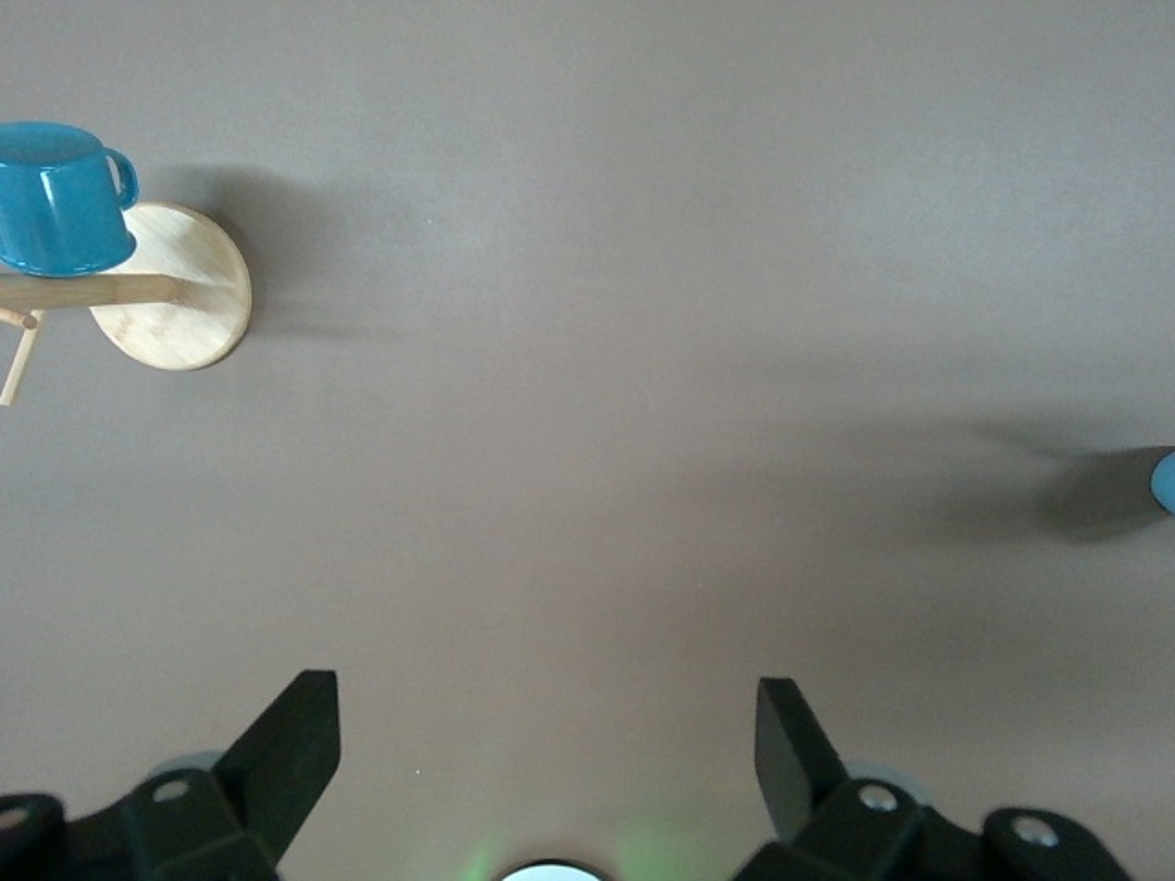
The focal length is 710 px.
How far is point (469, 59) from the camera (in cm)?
52.5
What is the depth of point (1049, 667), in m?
0.635
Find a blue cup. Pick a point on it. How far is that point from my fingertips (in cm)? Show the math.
Where the fingertips would meet: at (548, 717), depth ≈ 16.4 cm
Blue cup: at (67, 188), depth ≈ 41.0 cm
Ahead = object depth - fingertip depth = 41.0 - 16.4 = 24.6 cm
Right of the fingertips ≈ -29.6 cm
Down from the fingertips ≈ -21.4 cm
Distance = √(ahead² + right² + down²) = √(24.6² + (-29.6)² + (-21.4)²) = 44.0 cm
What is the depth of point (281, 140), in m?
0.540
